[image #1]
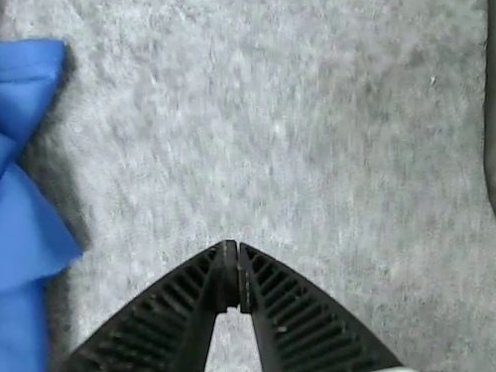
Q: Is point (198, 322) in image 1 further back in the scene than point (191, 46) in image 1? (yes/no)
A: No.
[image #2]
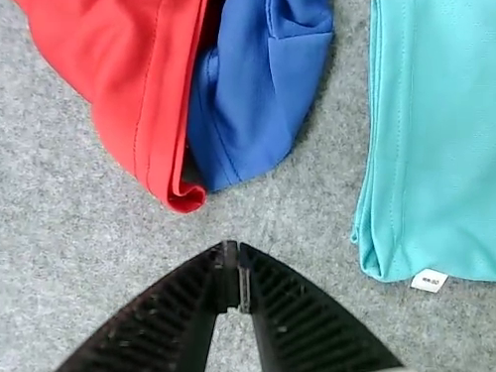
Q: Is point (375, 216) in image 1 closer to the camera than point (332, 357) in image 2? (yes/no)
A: No.
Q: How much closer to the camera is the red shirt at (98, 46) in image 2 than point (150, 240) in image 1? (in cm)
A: 3.6 centimetres.
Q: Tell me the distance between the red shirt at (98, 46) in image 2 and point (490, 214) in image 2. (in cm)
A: 20.2 centimetres.
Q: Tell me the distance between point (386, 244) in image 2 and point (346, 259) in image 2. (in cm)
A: 3.7 centimetres.
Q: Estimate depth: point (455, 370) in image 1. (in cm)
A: 22.5 centimetres.
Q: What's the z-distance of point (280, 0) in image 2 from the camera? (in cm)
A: 20.4 centimetres.
